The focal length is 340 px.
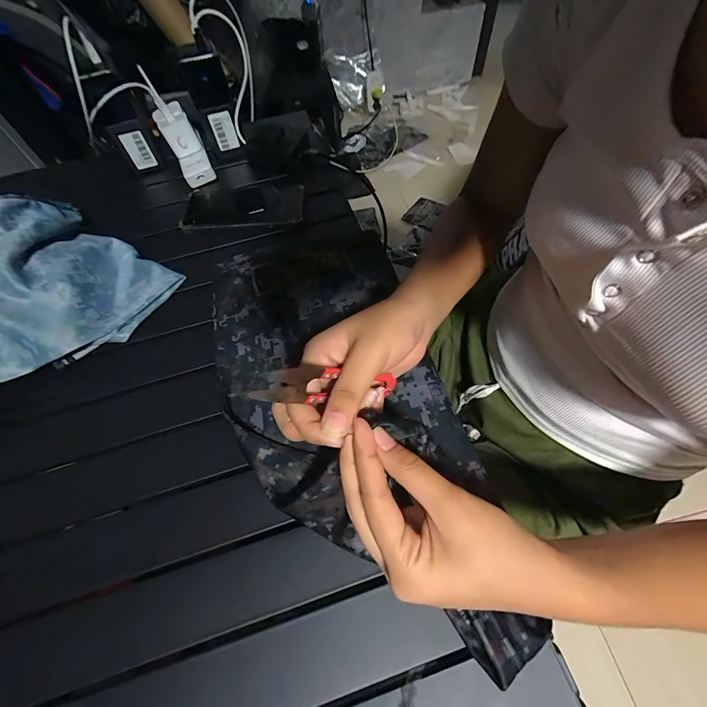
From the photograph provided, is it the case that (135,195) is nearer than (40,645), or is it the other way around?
(40,645)

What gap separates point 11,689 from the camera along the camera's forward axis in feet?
0.790

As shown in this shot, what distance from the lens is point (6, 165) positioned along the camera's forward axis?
0.979 m

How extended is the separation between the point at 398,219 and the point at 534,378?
2.875 ft

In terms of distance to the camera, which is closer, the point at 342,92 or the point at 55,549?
the point at 55,549

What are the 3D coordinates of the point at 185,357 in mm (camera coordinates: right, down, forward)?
(-184, 5, 369)

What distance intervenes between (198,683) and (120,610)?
82mm

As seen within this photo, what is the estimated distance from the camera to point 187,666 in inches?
9.63

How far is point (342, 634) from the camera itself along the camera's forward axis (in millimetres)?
250

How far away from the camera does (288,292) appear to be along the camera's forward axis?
39.6 centimetres

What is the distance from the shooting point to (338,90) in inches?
50.35

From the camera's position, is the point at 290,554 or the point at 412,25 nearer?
the point at 290,554

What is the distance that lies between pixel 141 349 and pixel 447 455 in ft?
1.123

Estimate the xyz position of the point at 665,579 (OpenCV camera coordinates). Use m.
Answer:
(0.172, 0.125, 0.186)

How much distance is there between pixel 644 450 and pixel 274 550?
323 millimetres

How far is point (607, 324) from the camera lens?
21.8 centimetres

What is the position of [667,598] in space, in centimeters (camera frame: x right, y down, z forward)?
(16.9, 13.2, 18.1)

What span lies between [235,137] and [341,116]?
1.031m

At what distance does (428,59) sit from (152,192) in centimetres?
136.3

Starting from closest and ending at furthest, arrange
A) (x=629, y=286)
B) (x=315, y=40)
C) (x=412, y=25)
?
(x=629, y=286) < (x=315, y=40) < (x=412, y=25)

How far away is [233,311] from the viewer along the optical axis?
0.390 metres

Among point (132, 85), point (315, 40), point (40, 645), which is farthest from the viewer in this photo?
point (315, 40)

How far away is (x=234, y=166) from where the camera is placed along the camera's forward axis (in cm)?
53.1
